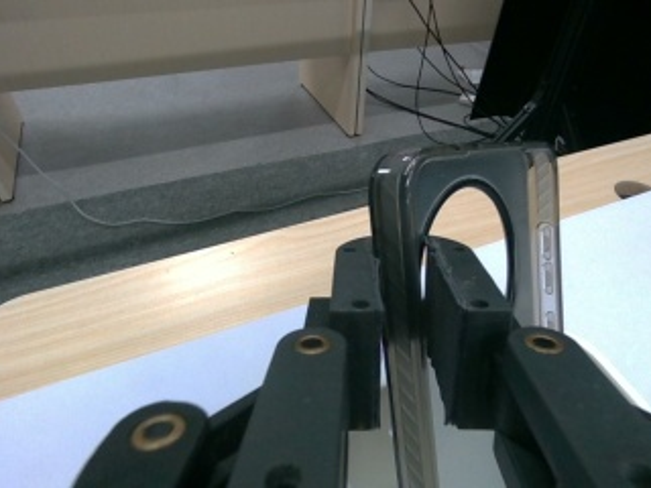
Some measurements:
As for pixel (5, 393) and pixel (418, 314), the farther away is pixel (5, 393).
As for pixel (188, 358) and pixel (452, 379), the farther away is pixel (188, 358).
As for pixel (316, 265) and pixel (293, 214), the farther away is pixel (293, 214).
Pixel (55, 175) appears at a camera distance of 1.506 m.
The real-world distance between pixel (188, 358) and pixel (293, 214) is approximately 1.137 m.
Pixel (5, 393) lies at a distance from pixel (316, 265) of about 0.199 m.
